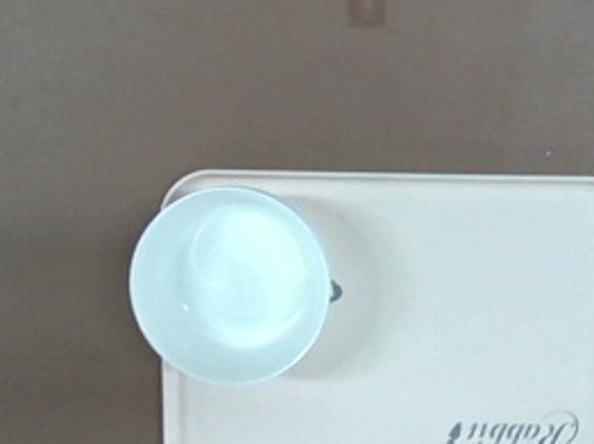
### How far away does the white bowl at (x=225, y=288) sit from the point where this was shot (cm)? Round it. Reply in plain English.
The white bowl at (x=225, y=288) sits about 56 centimetres away.

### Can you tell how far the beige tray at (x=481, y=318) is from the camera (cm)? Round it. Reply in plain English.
The depth is 56 centimetres.

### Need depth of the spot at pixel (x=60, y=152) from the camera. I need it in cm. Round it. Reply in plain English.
The camera is 58 centimetres from the spot at pixel (x=60, y=152).

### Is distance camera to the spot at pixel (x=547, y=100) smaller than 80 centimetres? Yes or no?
Yes

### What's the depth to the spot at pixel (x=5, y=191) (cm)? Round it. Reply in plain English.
Somewhere near 59 centimetres.

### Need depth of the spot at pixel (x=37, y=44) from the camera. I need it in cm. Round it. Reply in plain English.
I'd estimate 58 centimetres.

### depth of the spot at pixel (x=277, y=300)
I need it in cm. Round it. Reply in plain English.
Estimated at 56 centimetres.

